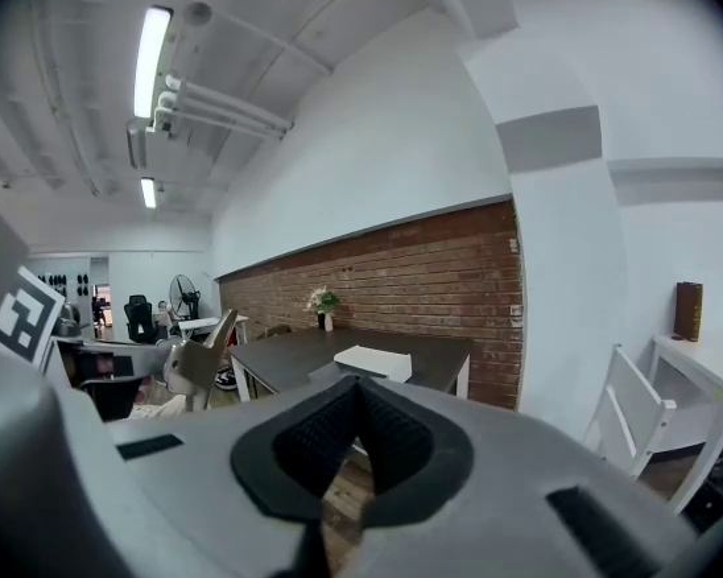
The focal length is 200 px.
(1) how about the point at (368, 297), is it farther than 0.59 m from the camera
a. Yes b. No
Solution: a
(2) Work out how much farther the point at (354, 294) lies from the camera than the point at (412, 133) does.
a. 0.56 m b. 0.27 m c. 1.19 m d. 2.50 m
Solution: a
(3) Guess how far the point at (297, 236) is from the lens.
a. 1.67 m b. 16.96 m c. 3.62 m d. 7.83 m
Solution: a
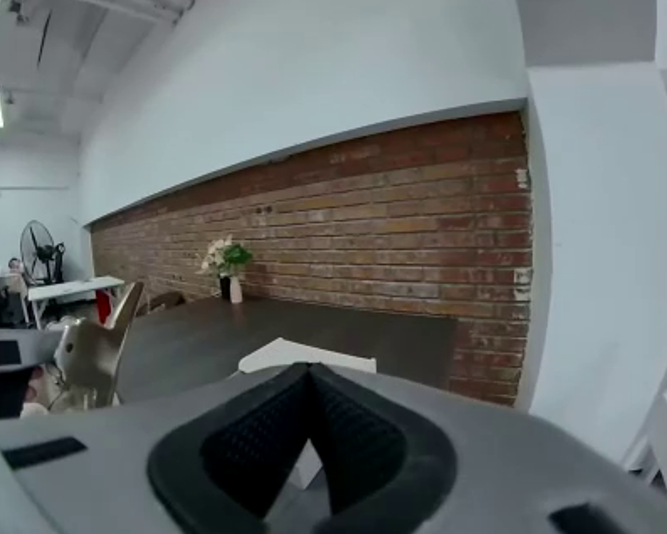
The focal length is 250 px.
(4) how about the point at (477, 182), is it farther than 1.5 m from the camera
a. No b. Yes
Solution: a
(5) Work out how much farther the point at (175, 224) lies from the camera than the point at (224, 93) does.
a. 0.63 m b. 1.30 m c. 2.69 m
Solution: a
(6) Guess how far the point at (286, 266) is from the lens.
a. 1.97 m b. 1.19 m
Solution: b
